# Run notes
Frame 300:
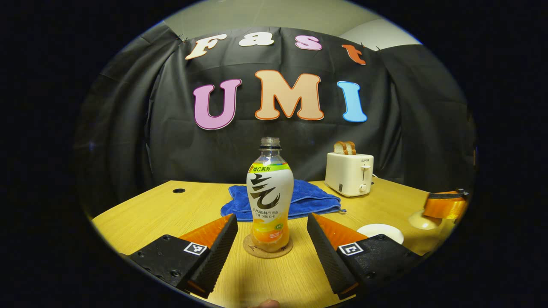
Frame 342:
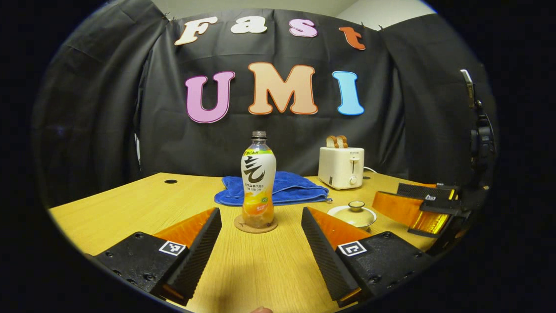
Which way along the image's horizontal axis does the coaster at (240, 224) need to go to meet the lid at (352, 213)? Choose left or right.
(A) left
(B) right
(B)

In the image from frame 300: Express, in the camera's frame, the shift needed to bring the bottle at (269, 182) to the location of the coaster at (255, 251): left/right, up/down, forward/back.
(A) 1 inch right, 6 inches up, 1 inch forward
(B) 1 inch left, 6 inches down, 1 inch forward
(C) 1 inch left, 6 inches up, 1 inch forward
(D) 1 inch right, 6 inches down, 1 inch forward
(B)

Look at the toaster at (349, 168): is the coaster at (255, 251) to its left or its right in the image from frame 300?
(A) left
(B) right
(A)

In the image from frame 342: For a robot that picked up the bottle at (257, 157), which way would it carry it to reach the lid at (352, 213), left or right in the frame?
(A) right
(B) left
(A)

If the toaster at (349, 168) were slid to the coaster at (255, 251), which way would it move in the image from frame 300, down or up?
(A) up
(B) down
(B)

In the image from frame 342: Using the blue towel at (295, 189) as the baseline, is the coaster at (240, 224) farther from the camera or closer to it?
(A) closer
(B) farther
(A)

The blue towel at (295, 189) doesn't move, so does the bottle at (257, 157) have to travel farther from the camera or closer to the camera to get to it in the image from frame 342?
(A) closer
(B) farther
(B)

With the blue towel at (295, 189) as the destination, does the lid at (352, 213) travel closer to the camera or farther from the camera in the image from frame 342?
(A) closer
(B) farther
(B)

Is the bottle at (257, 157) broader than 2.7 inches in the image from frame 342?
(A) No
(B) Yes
(A)

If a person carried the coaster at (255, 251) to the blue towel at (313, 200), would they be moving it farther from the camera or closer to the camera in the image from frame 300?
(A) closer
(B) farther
(B)

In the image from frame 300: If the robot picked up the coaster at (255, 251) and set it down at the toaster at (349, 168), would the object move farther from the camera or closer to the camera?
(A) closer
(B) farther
(B)

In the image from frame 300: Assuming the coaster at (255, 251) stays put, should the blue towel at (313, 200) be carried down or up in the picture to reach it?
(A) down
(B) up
(A)

